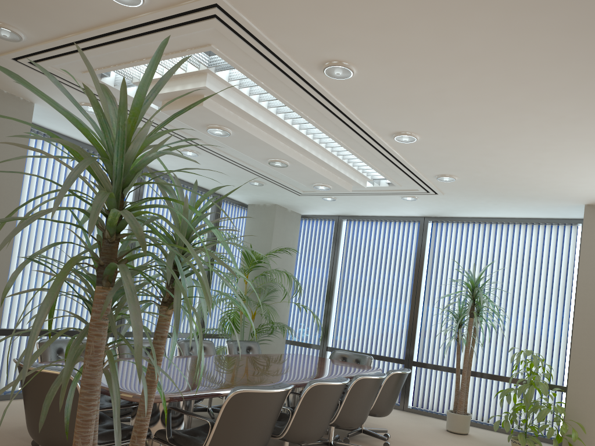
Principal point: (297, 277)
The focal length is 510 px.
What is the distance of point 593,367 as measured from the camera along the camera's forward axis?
5.92 meters

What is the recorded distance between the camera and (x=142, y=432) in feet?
4.86

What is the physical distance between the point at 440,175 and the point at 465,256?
2490 millimetres

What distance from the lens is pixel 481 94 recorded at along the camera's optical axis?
3581 millimetres

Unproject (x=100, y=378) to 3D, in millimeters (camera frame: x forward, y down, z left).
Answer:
(1338, 265, 515)

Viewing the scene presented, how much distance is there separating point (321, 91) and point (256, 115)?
28.4 inches

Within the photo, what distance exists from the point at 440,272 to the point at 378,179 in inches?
93.5

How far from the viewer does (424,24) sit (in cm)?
282

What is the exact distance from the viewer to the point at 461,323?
6926mm

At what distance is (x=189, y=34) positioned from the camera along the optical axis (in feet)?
10.7

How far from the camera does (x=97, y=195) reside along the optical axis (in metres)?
1.16

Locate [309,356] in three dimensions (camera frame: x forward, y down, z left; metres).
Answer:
(6.88, 1.07, -0.17)

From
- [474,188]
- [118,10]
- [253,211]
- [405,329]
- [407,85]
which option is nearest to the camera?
[118,10]

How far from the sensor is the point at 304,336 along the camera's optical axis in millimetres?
9087

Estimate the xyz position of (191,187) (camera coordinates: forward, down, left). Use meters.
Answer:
(7.73, -1.36, 1.60)

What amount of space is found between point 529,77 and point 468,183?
2665 mm

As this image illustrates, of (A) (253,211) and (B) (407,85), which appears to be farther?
(A) (253,211)

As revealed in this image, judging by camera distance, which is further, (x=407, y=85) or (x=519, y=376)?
(x=519, y=376)

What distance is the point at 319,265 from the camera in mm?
9130

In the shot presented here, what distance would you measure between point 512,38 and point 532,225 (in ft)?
16.6

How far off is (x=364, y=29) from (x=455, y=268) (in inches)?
215

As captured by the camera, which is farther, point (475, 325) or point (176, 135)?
point (475, 325)

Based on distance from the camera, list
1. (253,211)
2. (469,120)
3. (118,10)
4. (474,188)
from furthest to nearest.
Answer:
1. (253,211)
2. (474,188)
3. (469,120)
4. (118,10)
